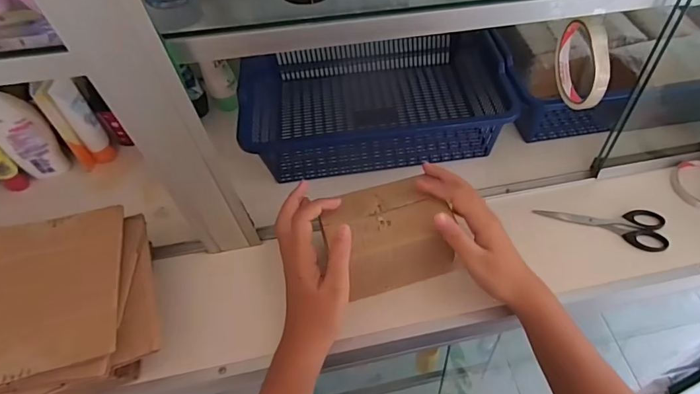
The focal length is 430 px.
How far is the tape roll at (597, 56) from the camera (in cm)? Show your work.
Opposite edges: (582, 17), (582, 110)
True span ≈ 9.4 cm
Span in pixels = 110 − 17 = 93 px
Distance = focal length × true span / span in pixels = 430 × 9.4 / 93 = 43.5 cm
